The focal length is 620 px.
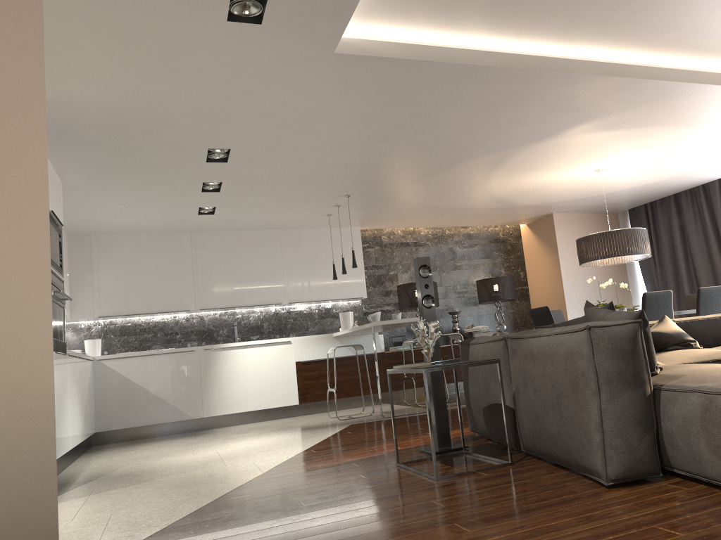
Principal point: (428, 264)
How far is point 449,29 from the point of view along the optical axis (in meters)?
4.03

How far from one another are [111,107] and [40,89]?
2.06 m

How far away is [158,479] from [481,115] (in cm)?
360

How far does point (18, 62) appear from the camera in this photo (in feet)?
6.91

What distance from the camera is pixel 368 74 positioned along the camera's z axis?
13.5 ft

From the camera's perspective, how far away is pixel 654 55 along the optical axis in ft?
15.6

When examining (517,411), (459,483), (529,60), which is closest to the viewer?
(459,483)

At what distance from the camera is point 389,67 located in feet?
13.3

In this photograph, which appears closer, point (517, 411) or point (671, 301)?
point (517, 411)

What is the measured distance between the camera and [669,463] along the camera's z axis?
2.63 meters

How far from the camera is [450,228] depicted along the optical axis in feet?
32.3

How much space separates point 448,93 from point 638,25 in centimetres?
139

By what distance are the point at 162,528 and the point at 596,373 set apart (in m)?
2.02

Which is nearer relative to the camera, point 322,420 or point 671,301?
point 671,301

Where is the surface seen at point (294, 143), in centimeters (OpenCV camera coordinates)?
(-114, -102, 526)

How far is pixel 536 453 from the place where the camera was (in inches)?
130

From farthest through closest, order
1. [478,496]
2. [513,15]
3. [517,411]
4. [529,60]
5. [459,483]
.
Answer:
[529,60], [513,15], [517,411], [459,483], [478,496]

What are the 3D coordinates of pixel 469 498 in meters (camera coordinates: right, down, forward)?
(0.18, 1.01, 2.68)

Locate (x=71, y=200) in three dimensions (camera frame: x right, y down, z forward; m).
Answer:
(-3.54, -0.63, 6.14)

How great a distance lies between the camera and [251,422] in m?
7.60

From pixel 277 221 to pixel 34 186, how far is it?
5.86 meters

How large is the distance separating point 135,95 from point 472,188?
165 inches

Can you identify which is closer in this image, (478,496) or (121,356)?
(478,496)
